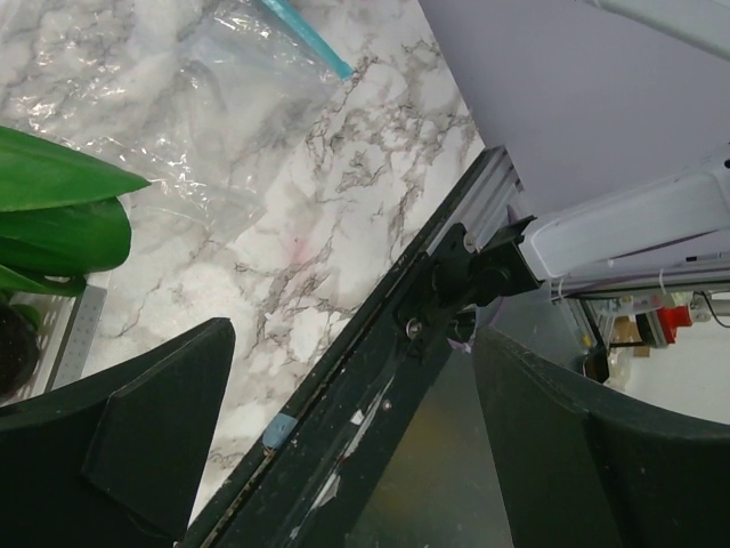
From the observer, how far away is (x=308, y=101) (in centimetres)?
47.3

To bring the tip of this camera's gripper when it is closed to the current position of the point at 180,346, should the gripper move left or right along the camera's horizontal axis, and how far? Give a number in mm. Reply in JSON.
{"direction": "left", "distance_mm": 42}

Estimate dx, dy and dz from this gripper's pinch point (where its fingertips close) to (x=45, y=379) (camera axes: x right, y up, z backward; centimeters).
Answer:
(-16.4, -3.4, -8.4)

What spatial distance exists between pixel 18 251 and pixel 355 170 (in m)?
0.363

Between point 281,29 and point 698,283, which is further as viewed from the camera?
point 698,283

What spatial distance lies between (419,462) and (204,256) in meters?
0.350

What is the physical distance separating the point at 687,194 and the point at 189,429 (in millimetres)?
397

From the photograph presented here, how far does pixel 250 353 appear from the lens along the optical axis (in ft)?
1.304

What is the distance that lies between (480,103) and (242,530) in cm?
67.5

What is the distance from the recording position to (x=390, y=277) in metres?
0.537

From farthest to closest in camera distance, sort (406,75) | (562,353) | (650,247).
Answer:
(562,353), (406,75), (650,247)

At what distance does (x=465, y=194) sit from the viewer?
0.675m

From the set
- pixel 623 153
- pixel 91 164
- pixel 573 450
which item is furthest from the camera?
pixel 623 153

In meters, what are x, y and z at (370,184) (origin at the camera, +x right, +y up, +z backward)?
(0.002, 0.112, -0.528)

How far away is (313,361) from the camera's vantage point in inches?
17.51

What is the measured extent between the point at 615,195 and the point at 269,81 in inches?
13.61

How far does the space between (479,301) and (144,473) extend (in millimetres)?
462

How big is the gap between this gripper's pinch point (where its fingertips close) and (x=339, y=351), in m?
0.328

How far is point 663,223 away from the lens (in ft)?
1.225

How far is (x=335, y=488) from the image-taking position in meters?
0.446

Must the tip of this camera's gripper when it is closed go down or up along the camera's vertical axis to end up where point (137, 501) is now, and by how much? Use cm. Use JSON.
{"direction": "down", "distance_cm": 2.7}

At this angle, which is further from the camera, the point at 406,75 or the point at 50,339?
the point at 406,75

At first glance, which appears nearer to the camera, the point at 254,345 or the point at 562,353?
the point at 254,345

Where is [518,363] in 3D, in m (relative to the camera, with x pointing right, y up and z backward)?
(0.036, -0.020, -0.106)

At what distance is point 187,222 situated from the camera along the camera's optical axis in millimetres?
368

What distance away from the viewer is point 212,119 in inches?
15.49

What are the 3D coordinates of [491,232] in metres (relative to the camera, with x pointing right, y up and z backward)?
(0.196, 0.075, -0.713)
